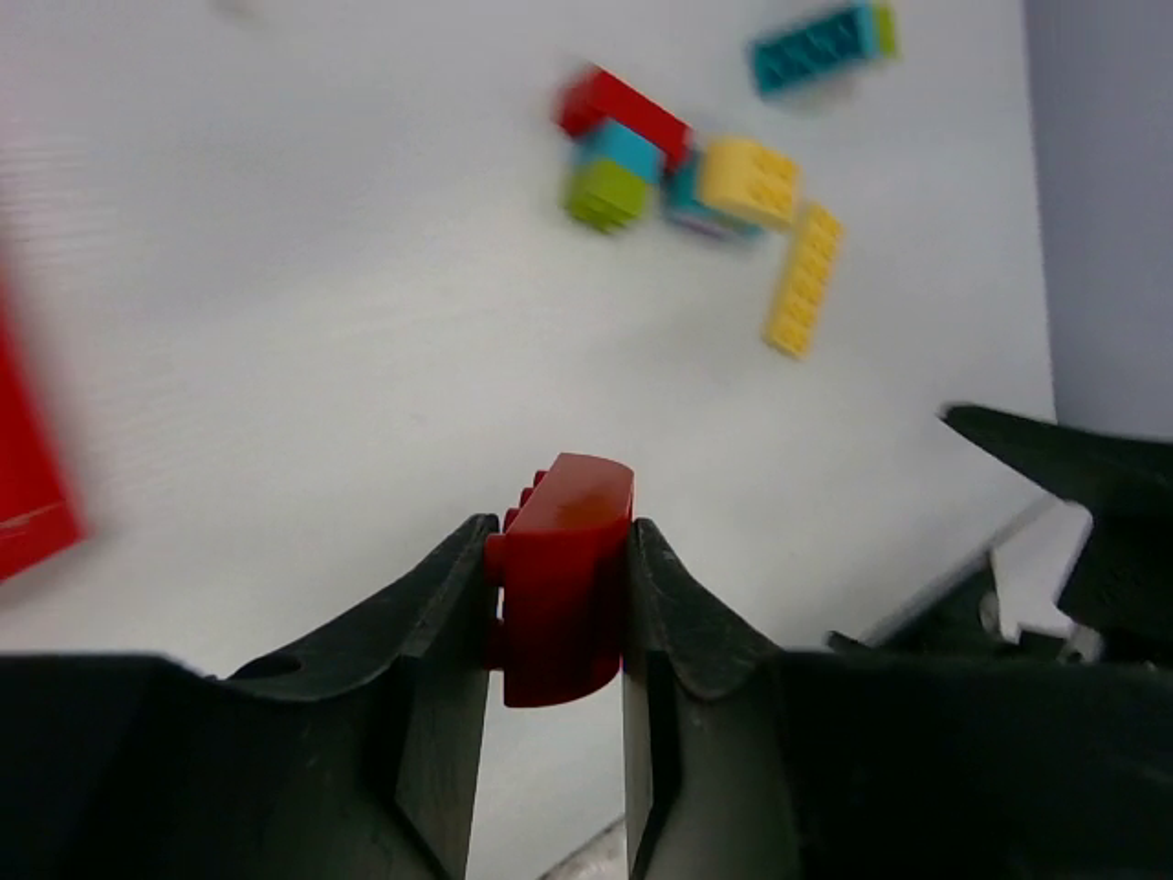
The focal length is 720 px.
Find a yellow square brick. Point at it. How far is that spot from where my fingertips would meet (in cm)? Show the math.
Where the fingertips would meet: pixel (552, 533), depth ≈ 14.9 cm
Yellow square brick: pixel (746, 178), depth ≈ 35.2 cm
Ahead = object depth - fingertip depth = 35.2 - 14.9 = 20.3 cm
Right of the fingertips ≈ 8.8 cm
Down from the fingertips ≈ -15.1 cm
Straight-line distance = √(ahead² + right² + down²) = √(20.3² + 8.8² + (-15.1)²) = 26.8 cm
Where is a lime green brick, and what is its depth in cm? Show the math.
Position in the image: (605, 193)
Opposite edges: (570, 178), (640, 213)
Span in the image = √((640 - 570)² + (213 - 178)²) = 78 px
Physical span ≈ 4.0 cm
Depth = focal length · physical span / span in the image = 720 · 4.0 / 78 = 36.9 cm
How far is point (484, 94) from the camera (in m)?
0.33
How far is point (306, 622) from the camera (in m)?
0.31
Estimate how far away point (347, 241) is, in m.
0.30
